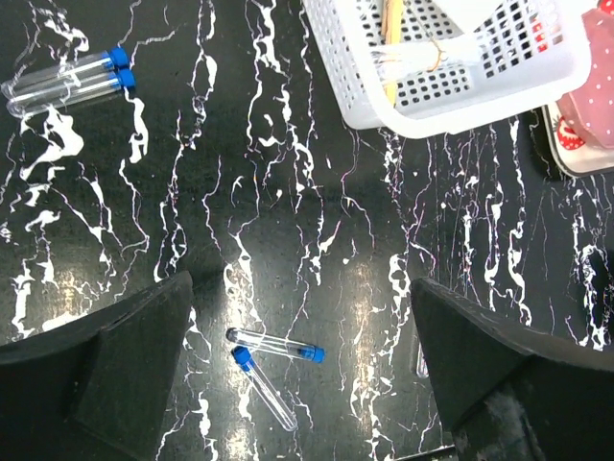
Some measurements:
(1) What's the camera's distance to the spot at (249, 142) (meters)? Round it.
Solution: Looks like 0.33 m.
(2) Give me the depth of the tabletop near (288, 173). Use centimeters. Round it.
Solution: Somewhere near 34 cm.
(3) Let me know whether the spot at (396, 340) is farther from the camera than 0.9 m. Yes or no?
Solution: No.
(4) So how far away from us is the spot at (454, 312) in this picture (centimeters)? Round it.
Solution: Around 11 cm.
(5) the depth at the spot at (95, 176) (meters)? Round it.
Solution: 0.28 m, roughly.
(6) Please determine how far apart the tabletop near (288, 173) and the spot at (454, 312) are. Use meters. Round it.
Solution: roughly 0.26 m
